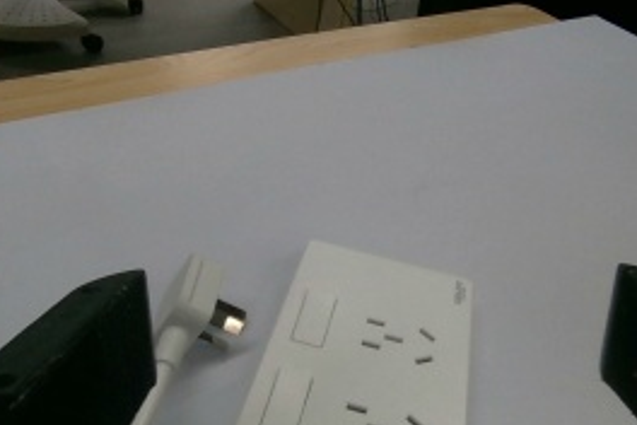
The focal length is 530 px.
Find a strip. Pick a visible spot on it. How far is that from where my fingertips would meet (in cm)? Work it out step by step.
Where the fingertips would meet: at (368, 295), depth ≈ 11.4 cm
Strip: at (355, 416), depth ≈ 20.0 cm
Forward = object depth - fingertip depth = 20.0 - 11.4 = 8.6 cm
Right of the fingertips ≈ 0.3 cm
Down from the fingertips ≈ 5.2 cm
Total distance = sqrt(forward^2 + right^2 + down^2) = sqrt(8.6^2 + 0.3^2 + 5.2^2) = 10.1 cm
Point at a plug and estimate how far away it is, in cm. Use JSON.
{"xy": [206, 303], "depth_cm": 21.9}
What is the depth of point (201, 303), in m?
0.22
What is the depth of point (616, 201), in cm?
36.3
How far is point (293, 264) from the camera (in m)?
0.28
